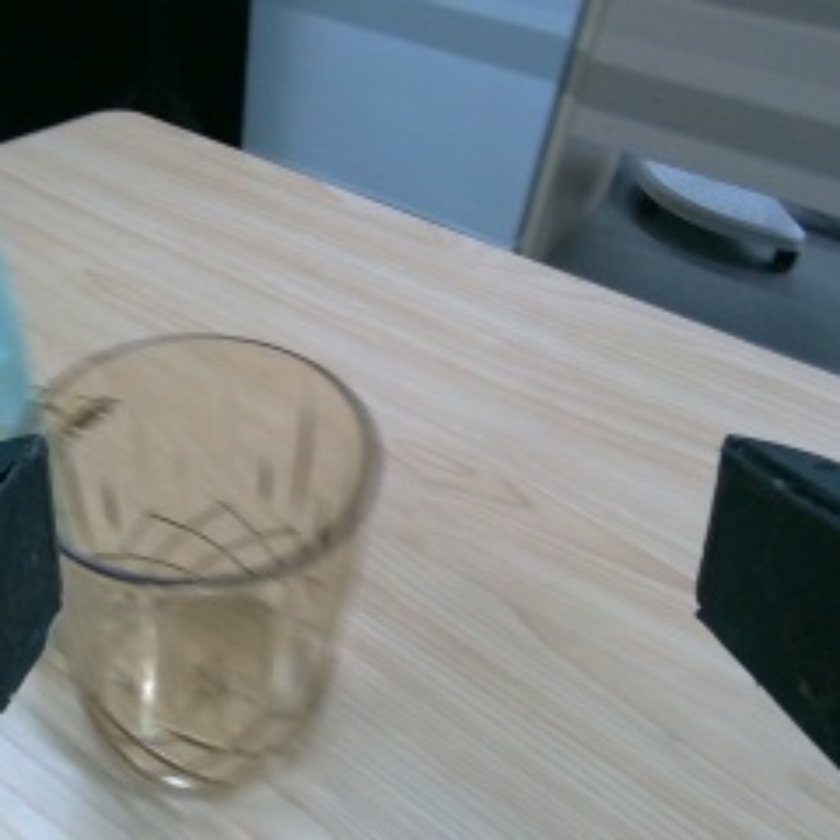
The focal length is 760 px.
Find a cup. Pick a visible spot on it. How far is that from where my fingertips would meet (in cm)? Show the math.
Where the fingertips would meet: at (373, 463), depth ≈ 11.2 cm
Cup: at (208, 432), depth ≈ 21.1 cm
Forward = object depth − fingertip depth = 21.1 − 11.2 = 9.9 cm
Right of the fingertips ≈ -3.8 cm
Down from the fingertips ≈ -0.3 cm
Distance = √(forward² + right² + down²) = √(9.9² + (-3.8)² + (-0.3)²) = 10.6 cm
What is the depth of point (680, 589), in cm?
27.4
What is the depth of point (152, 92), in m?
1.562
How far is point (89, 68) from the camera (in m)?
1.545
